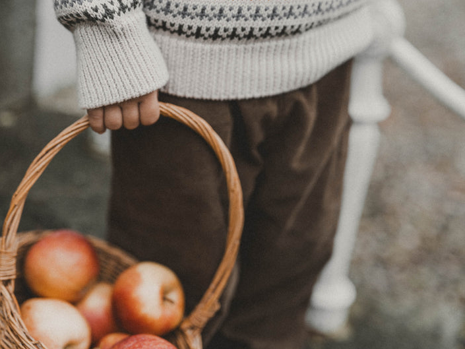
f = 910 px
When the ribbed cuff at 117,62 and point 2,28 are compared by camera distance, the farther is point 2,28.
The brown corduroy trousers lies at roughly 36.7 inches from the camera.
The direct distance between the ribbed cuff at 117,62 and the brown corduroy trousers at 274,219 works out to 10.4 inches.
